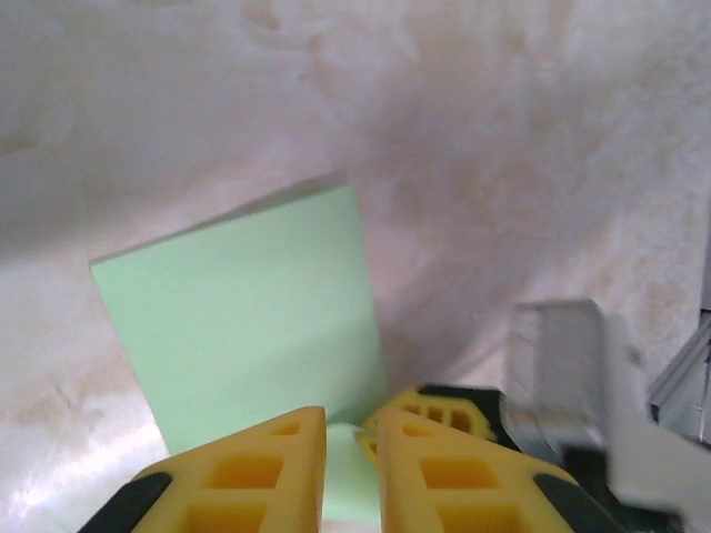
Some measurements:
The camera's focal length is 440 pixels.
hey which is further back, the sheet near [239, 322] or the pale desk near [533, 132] the pale desk
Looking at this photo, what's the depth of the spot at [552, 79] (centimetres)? around 26.1 cm
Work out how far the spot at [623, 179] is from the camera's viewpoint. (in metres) around 0.346 m
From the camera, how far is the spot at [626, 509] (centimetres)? around 10.8 cm
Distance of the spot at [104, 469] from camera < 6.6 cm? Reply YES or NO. NO
